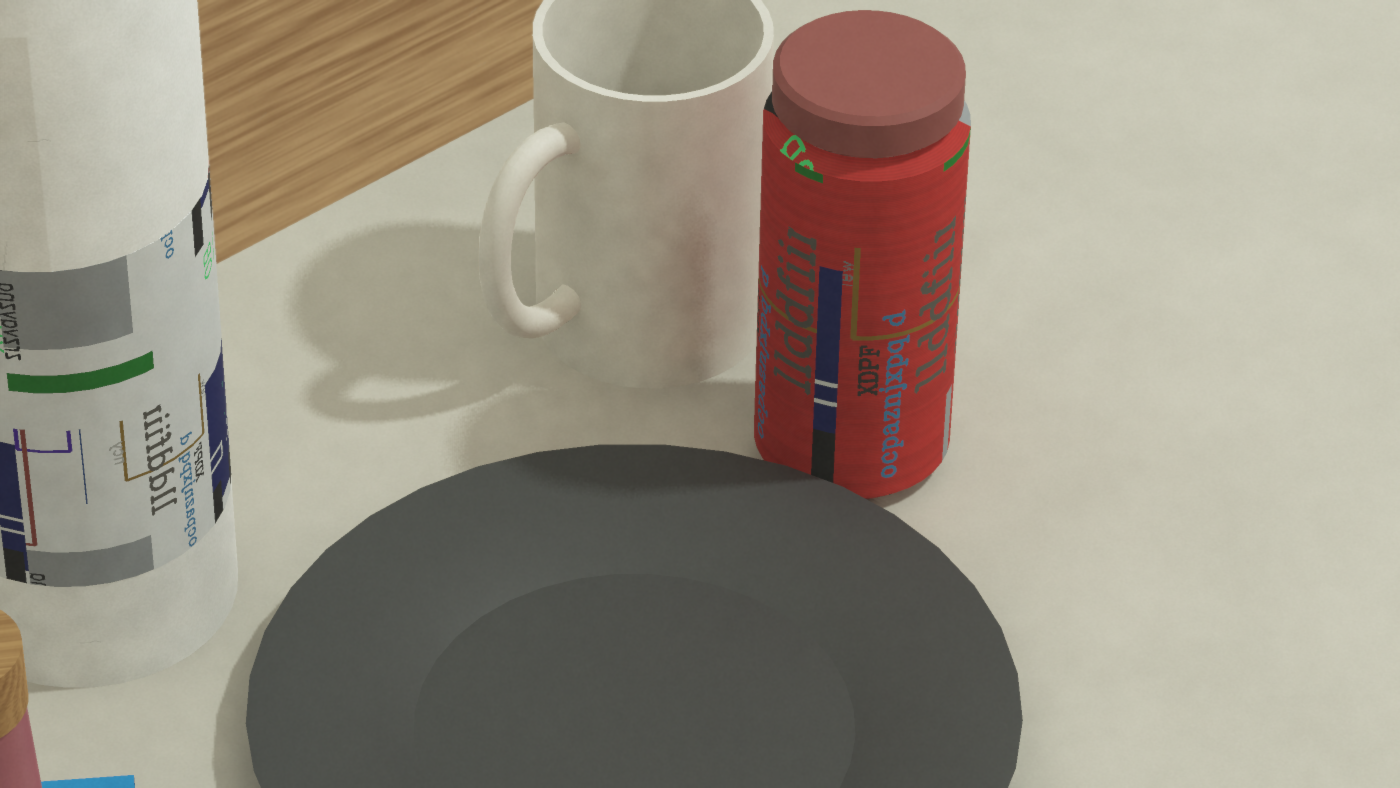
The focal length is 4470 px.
Prompt: Can you tell if the jar located at 861,250 is more than 0.7 m away from the camera?
Response: yes

Prompt: What's the depth to the mug located at 639,188?
Response: around 1.35 m

Prompt: quick check: the spot at pixel 360,79 or the spot at pixel 425,527 closer to cam?
Response: the spot at pixel 425,527

Prompt: So how far away from us is the spot at pixel 1317,631 in this picture?
Response: around 1.32 m

Prompt: How far from the camera would you say the spot at pixel 845,498 is?
Response: around 1.34 m

Prompt: If I'm looking through this camera, how far away is the spot at pixel 597,232?
Response: around 1.37 m

Prompt: From the jar located at 861,250, how far is the spot at pixel 845,498?
Response: around 0.09 m

